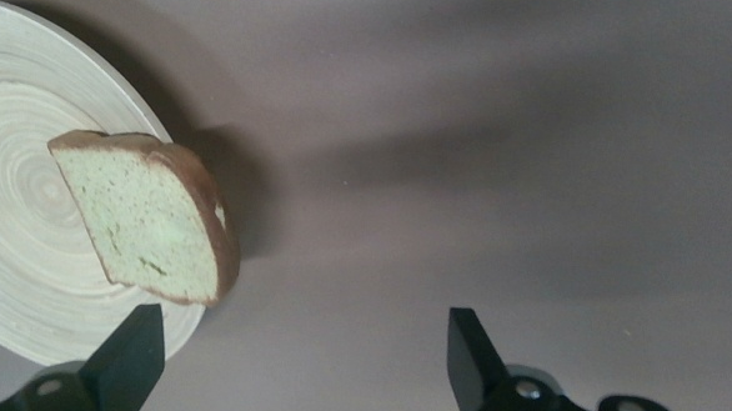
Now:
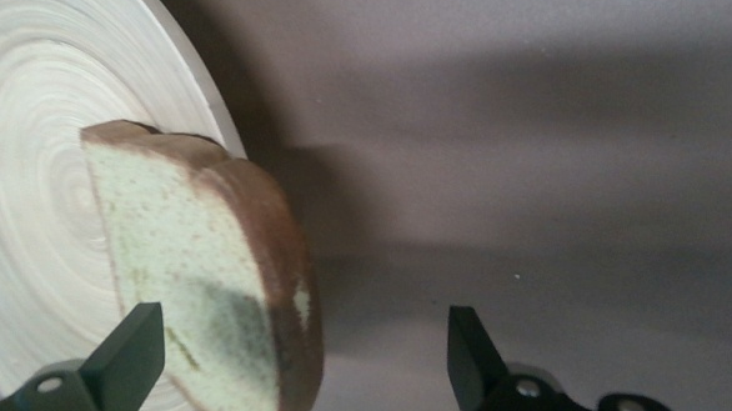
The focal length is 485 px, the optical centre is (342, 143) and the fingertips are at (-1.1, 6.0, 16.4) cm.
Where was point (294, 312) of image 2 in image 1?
[216, 219]
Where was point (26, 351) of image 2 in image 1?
[23, 315]
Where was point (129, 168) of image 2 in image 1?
[95, 160]
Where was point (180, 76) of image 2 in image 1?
[117, 96]
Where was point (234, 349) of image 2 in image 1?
[186, 251]
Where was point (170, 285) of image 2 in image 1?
[138, 227]
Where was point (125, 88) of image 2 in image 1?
[74, 108]
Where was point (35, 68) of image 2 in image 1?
out of view
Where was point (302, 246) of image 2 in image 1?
[215, 184]
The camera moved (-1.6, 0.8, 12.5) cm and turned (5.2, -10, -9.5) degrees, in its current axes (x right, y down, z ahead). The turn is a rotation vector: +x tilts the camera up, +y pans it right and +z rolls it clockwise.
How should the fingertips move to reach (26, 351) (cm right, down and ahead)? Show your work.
Match in image 1: (23, 315)
Lens distortion: small
Without the rotation = (23, 315) rotated by (-5.2, 10, 9.5) degrees = (100, 301)
Disparity in x = 100 - 26 = 74 px
Pixels from centre = 100 - 342 = -242 px
Depth = (focal length · move right - pixels from centre · move ahead) / disparity = (485 · (-1.6) - (-242) · 12.5) / 74 = (-776 - (-3025)) / 74 = 2249 / 74 = 30.4 cm
Right of the camera ≈ -20.1 cm
Down from the camera ≈ 13.2 cm
Offset = (right, down, depth) - fingertips = (-20.1, 13.2, 30.4) - (-1.1, 6.0, 16.4) = (-19.0, 7.2, 14.0) cm
Would closing now pinch that exact spot? no
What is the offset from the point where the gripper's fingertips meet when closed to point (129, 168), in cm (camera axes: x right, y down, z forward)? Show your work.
Match in image 1: (95, 160)
Lens distortion: small
Without the rotation = (95, 160) rotated by (-5.2, 10, 9.5) degrees = (190, 170)
Disparity in x = 190 - 129 = 61 px
Pixels from centre = 190 - 342 = -152 px
Depth = (focal length · move right - pixels from centre · move ahead) / disparity = (485 · (-1.6) - (-152) · 12.5) / 61 = (-776 - (-1900)) / 61 = 1124 / 61 = 18.4 cm
Right of the camera = (x - centre x) · depth / focal length = (129 - 342) · 18.4 / 485 = -8.1 cm
Down from the camera = (y - centre y) · depth / focal length = (168 - 143) · 18.4 / 485 = 0.9 cm
Offset = (right, down, depth) - fingertips = (-8.1, 0.9, 18.4) - (-1.1, 6.0, 16.4) = (-7.0, -5.1, 2.0) cm
Would closing now pinch that exact spot? no
